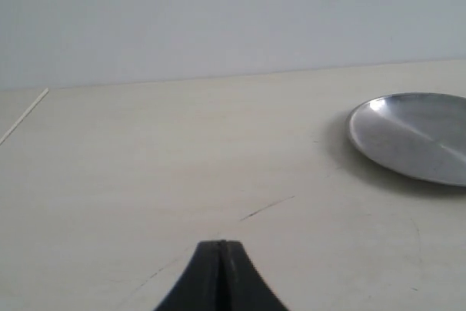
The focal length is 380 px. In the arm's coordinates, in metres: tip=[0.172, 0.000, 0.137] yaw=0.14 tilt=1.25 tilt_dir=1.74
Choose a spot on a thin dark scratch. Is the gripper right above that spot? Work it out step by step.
Thin dark scratch: pixel (265, 207)
Going straight down, the gripper lands: below the picture
Offset right in the picture ≈ 0.028 m
Offset up in the picture ≈ 0.201 m
Picture right, in the arm's axes = (cos(yaw), sin(yaw)) = (cos(0.14), sin(0.14)) = (0.990, 0.140)
Picture up, in the arm's axes = (-sin(yaw), cos(yaw)) = (-0.140, 0.990)
Move = offset right × picture right + offset up × picture up = 0.028 × (0.990, 0.140) + 0.201 × (-0.140, 0.990) = (0.000, 0.203) m
New position = tip + move = (0.172, 0.000) + (0.000, 0.203) = (0.172, 0.203) m
Length of the move = √(0.000² + 0.203²) = 0.203 m
Lined up (within 0.02 m)? 0.203 ≥ 0.02, so no
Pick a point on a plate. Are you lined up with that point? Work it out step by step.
Plate: pixel (416, 138)
Going straight down, the gripper lands: below the picture
Offset right in the picture ≈ 0.217 m
Offset up in the picture ≈ 0.302 m
Picture right, in the arm's axes = (cos(yaw), sin(yaw)) = (cos(0.14), sin(0.14)) = (0.990, 0.140)
Picture up, in the arm's axes = (-sin(yaw), cos(yaw)) = (-0.140, 0.990)
Move = offset right × picture right + offset up × picture up = 0.217 × (0.990, 0.140) + 0.302 × (-0.140, 0.990) = (0.173, 0.329) m
New position = tip + move = (0.172, 0.000) + (0.173, 0.329) = (0.345, 0.329) m
Length of the move = √(0.173² + 0.329²) = 0.372 m
Lined up (within 0.02 m)? 0.372 ≥ 0.02, so no
